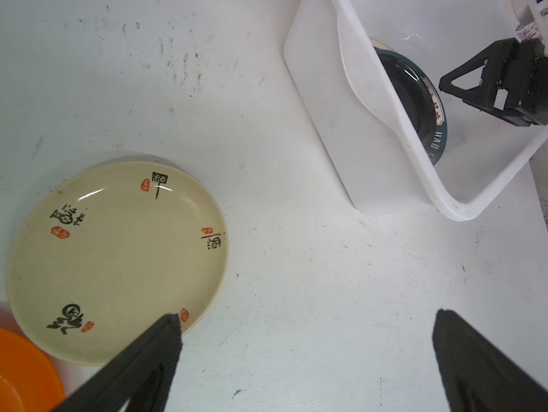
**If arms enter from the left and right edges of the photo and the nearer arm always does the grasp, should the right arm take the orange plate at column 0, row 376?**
no

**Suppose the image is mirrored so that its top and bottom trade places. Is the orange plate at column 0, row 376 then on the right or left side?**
left

